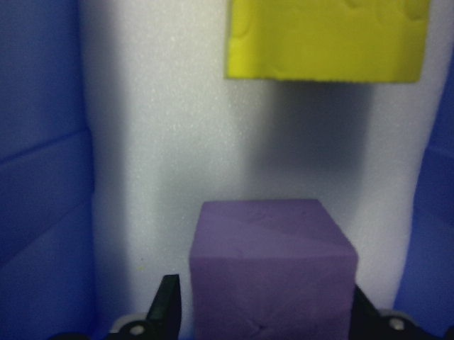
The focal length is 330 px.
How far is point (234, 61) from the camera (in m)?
0.106
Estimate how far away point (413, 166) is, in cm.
17.6
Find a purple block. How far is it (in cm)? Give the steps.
Location: (273, 272)
Opposite edges: (190, 269), (356, 269)
Size in pixels = 356 - 190 = 166 px
Actual size ~ 6.0 cm
Distance from the camera = focal length * actual size / size in pixels = 330 * 6.0 / 166 = 11.9 cm
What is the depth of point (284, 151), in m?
0.174
